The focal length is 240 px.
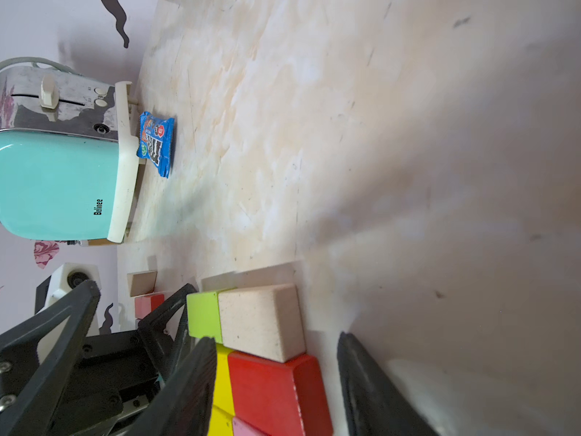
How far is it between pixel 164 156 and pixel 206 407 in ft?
0.846

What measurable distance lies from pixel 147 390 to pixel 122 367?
2.8 cm

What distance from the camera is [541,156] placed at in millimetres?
62

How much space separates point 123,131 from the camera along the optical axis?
1.189ft

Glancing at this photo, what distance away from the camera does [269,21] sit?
141mm

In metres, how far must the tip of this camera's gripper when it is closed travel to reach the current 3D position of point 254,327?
0.037

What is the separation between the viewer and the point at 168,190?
293mm

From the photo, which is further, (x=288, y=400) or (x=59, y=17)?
(x=59, y=17)

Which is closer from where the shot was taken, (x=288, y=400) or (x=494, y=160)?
(x=494, y=160)

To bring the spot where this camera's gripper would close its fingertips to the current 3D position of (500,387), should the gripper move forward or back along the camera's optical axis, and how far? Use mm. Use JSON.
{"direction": "back", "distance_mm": 28}

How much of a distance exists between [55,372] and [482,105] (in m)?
0.221

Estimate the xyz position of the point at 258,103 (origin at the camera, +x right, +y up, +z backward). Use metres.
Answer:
(-0.021, 0.067, -0.150)

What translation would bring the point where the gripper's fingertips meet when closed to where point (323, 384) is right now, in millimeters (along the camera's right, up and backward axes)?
(19, -22, -16)

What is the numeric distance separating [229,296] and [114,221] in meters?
0.430

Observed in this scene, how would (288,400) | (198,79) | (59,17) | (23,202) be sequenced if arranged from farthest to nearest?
(59,17) > (23,202) > (198,79) > (288,400)

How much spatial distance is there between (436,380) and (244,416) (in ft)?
0.343

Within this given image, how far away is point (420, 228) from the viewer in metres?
0.083

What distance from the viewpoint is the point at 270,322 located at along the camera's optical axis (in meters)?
0.120

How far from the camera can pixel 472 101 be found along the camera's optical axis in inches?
2.83

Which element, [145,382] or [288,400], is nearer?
[288,400]

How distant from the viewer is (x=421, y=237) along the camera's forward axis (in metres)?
0.082

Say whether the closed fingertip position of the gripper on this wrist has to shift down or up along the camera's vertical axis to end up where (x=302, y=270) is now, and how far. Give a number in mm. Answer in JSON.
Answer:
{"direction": "up", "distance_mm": 24}

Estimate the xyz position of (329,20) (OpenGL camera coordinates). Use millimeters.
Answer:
(17, 83, -109)

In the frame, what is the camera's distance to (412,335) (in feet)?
0.279

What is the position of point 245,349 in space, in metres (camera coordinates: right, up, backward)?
(-0.025, -0.068, -0.136)

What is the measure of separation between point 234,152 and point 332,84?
87 mm

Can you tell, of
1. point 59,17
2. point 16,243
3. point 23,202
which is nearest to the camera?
point 23,202
